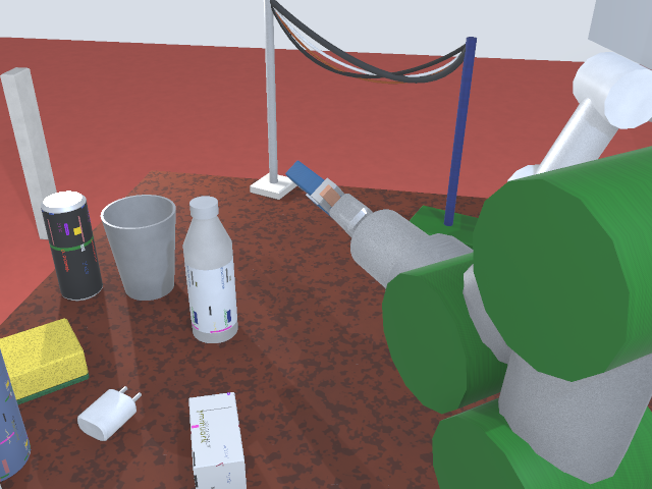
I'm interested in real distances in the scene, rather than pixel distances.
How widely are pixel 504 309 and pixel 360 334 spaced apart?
16.51 inches

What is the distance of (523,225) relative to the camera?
1.093 ft

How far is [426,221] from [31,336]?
0.568 meters

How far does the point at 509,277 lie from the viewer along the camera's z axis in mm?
351

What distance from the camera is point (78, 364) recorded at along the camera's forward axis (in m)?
0.679

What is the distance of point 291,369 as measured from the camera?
71.6 centimetres

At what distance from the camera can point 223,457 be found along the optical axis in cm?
54.6

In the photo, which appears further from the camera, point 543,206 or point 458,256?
point 458,256

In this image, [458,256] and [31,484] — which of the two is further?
[31,484]

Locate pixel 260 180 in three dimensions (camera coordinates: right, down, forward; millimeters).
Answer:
(-112, -108, 1098)

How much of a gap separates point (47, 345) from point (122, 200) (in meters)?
0.218

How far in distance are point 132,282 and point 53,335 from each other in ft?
0.434

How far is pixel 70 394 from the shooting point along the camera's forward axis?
67.4 centimetres

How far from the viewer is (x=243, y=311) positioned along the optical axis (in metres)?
0.806

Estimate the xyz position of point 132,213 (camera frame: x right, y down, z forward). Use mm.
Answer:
(-251, -40, 832)

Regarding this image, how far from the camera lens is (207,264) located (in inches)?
27.38
